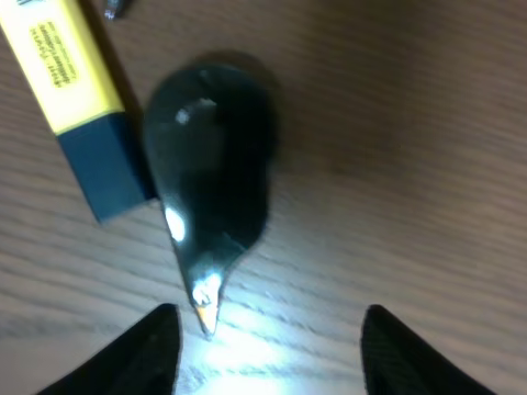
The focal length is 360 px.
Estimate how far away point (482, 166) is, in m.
0.14
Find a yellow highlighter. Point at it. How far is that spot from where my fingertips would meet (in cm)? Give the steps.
Where the fingertips would meet: pixel (264, 323), depth: about 9.5 cm
Yellow highlighter: pixel (44, 23), depth: about 11.3 cm
Ahead = object depth - fingertip depth = 11.3 - 9.5 = 1.8 cm
Right of the fingertips: about -7.1 cm
Down from the fingertips: about -9.0 cm
Total distance = sqrt(ahead^2 + right^2 + down^2) = sqrt(1.8^2 + (-7.1)^2 + (-9.0)^2) = 11.6 cm
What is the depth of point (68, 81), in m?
0.12
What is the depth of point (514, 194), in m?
0.14
